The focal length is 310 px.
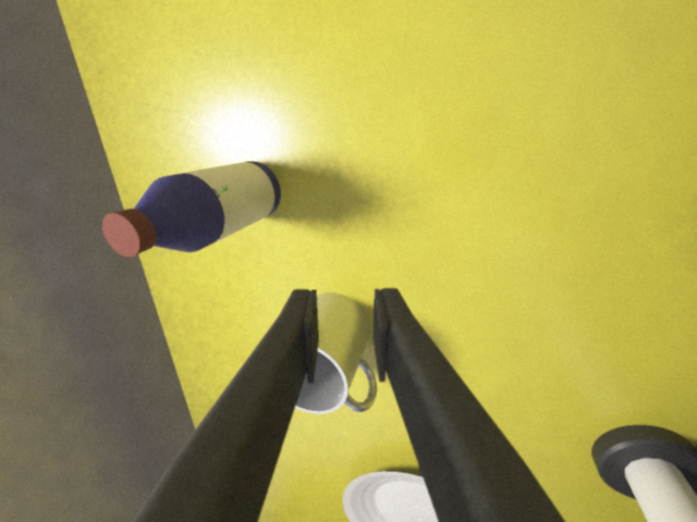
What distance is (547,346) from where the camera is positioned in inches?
12.50

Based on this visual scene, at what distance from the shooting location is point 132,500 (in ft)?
2.291

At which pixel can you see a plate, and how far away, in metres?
[388,498], 0.483 metres

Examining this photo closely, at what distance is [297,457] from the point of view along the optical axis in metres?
0.517

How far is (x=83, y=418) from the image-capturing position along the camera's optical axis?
1.919ft

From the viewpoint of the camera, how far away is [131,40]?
32.1 centimetres

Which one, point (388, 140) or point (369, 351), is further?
point (369, 351)

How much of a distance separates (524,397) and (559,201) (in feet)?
0.718

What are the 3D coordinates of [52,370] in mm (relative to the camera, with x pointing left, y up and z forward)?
(501, -185, 531)

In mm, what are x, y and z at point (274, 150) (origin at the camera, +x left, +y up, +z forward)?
(75, 113, 321)

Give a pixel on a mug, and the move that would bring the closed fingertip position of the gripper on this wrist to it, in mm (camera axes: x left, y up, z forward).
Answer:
[344, 350], offset (3, -65, 179)

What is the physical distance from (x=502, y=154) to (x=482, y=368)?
22.6 cm

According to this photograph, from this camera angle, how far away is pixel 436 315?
13.42 inches

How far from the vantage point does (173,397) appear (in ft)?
2.583

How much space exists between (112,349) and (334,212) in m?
0.592

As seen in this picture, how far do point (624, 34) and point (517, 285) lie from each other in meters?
0.201

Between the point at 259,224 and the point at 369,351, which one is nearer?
the point at 259,224

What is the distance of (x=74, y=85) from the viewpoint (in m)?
0.528

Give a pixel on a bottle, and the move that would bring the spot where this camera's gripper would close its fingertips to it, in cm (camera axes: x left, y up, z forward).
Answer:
[195, 209], offset (11.2, 5.9, 11.0)

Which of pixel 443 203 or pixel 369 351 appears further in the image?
pixel 369 351
